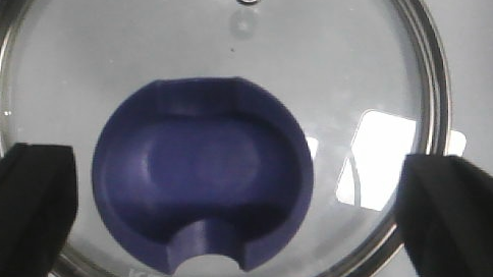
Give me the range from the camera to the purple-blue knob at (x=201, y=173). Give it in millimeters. Depth: 146 mm.
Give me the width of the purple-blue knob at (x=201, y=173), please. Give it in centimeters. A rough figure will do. That'd be about 6 cm.
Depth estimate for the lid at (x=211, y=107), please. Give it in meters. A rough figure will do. 0.14 m.
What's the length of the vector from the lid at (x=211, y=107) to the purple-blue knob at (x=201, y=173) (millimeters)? About 21 mm, straight-line.
